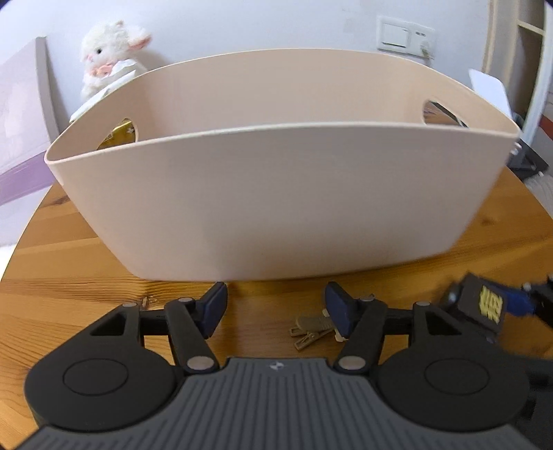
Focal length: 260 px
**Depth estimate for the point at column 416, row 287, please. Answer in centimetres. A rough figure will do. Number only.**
17

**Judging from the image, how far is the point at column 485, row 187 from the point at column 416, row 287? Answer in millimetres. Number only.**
88

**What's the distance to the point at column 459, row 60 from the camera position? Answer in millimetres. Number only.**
479

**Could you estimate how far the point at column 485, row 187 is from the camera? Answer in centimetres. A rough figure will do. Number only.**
11

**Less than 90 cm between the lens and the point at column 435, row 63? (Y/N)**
Y

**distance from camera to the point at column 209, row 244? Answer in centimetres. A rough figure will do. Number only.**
13

